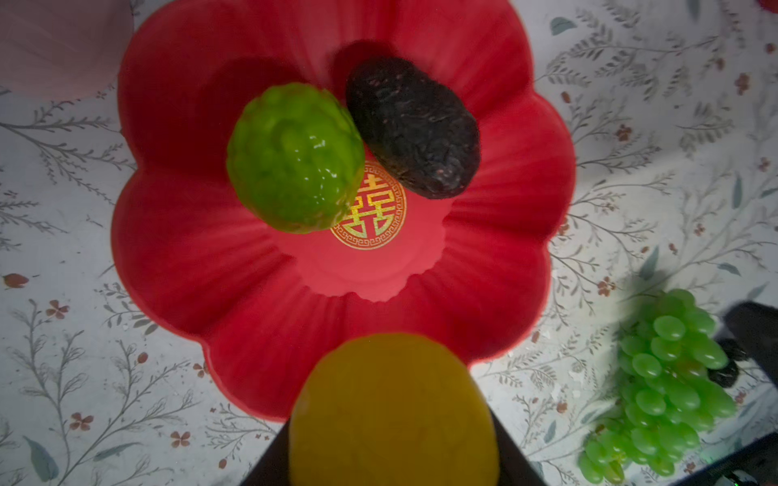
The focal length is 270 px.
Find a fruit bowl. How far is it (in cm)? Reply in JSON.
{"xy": [436, 269], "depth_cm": 21.5}
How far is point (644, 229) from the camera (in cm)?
25.0
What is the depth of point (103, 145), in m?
0.166
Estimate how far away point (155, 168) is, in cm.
13.2
